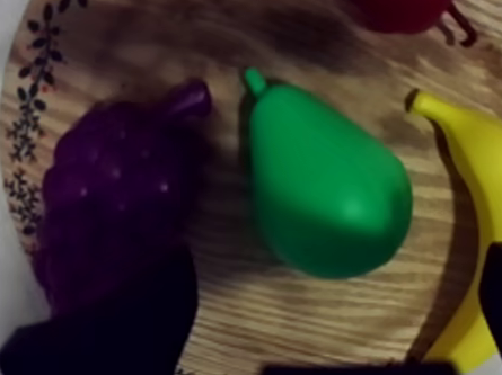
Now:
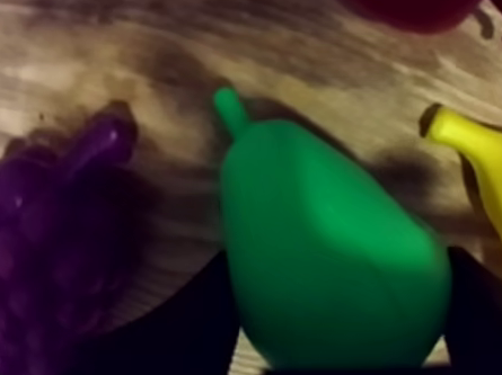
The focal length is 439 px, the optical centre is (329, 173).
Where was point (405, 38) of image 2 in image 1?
[395, 44]
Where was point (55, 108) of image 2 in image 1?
[136, 79]
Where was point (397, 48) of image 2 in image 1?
[390, 51]
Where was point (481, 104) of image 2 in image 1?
[447, 90]
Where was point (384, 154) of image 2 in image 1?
[381, 123]
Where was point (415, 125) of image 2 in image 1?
[402, 103]
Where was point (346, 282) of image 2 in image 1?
[370, 170]
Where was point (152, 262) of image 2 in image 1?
[201, 207]
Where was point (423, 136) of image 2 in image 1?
[408, 112]
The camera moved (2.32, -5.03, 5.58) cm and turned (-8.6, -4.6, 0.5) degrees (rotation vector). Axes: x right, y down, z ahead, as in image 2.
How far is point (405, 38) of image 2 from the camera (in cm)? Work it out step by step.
Match in image 1: (395, 44)
Lens distortion: too large to triangulate
Estimated depth ~ 13.9 cm
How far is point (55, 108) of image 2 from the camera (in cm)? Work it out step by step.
Match in image 1: (136, 79)
Lens distortion: too large to triangulate
Estimated depth ~ 13.7 cm
